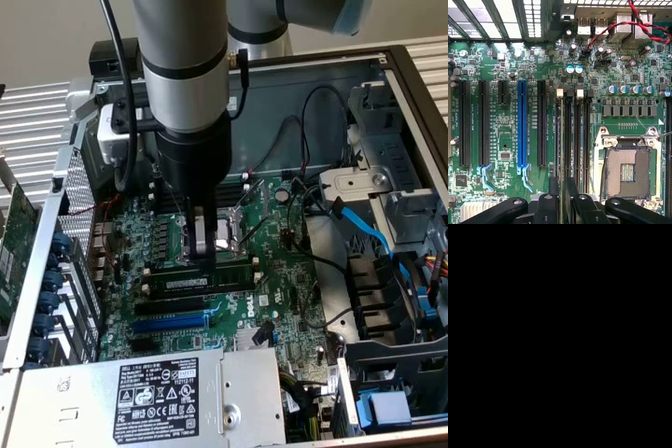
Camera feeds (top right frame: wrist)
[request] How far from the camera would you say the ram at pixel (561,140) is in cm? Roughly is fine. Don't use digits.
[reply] Twenty centimetres.
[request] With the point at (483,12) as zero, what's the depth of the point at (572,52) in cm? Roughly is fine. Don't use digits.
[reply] Six centimetres.
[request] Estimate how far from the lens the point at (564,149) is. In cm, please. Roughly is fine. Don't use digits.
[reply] Twenty centimetres.
